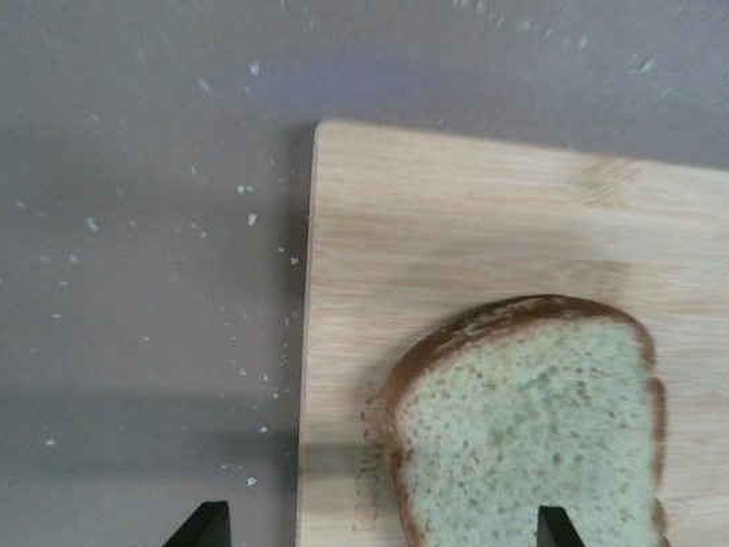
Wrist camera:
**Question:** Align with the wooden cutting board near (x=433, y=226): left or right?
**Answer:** From the hand's current position, the wooden cutting board near (x=433, y=226) is to the right.

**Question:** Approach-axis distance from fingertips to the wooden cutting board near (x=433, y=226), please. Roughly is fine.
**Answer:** The fingertips would draw even with the wooden cutting board near (x=433, y=226) after a forward move of 2 cm.

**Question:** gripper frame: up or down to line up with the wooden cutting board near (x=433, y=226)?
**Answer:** In the end effector's frame, the vertical direction toward the wooden cutting board near (x=433, y=226) is up.

